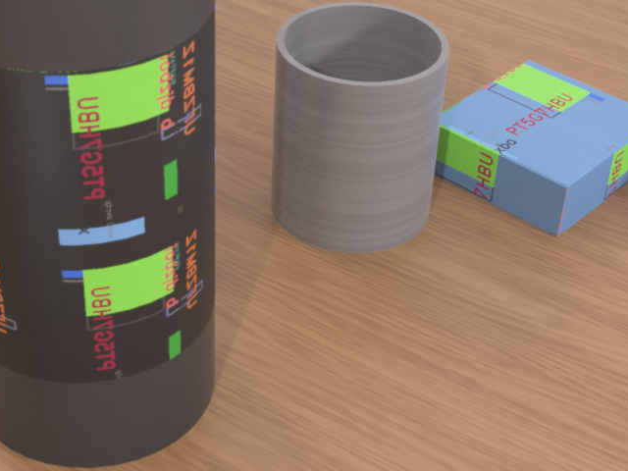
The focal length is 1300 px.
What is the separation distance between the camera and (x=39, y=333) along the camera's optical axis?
406mm

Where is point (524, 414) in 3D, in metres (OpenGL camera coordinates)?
(0.077, -0.065, -0.473)

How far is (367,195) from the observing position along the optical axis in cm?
52.8

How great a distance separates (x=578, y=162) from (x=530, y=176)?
0.073 ft

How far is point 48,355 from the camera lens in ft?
1.351

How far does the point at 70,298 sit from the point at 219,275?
5.41 inches

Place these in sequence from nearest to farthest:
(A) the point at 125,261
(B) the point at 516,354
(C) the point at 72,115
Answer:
(C) the point at 72,115, (A) the point at 125,261, (B) the point at 516,354

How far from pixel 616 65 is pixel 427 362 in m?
0.263

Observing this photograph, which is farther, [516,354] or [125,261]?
[516,354]

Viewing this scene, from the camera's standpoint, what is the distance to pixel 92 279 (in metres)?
0.394

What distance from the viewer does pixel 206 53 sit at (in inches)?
15.03

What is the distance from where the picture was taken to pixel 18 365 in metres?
0.418

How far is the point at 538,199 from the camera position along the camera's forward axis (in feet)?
1.830

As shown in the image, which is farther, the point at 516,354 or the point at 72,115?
the point at 516,354

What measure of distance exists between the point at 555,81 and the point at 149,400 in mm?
278

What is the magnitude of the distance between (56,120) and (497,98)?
0.946 ft

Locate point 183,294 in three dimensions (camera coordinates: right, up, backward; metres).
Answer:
(-0.042, -0.019, -0.419)

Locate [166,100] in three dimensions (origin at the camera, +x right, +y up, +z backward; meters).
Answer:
(-0.042, 0.039, -0.370)

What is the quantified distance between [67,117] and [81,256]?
4.9 centimetres

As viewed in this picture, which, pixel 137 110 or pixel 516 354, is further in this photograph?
pixel 516 354

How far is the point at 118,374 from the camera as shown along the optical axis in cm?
42.0

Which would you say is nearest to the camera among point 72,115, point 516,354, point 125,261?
point 72,115

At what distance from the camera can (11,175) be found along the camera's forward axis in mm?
371
